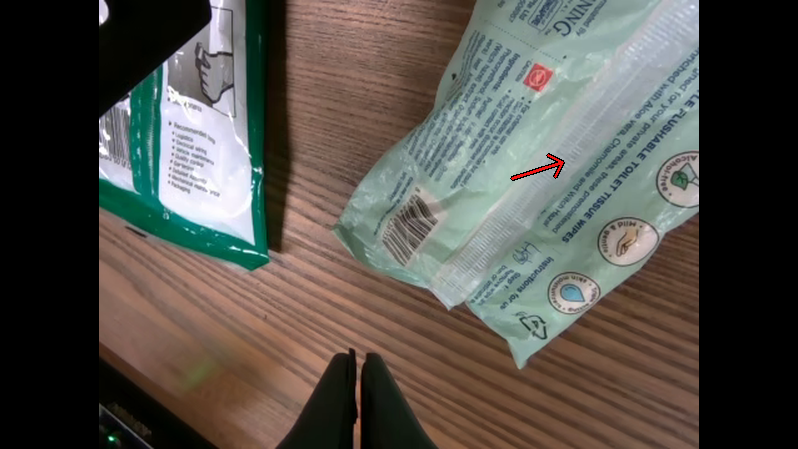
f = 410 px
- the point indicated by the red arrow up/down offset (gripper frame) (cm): up 4
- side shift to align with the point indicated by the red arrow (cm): right 5
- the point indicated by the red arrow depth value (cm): 10
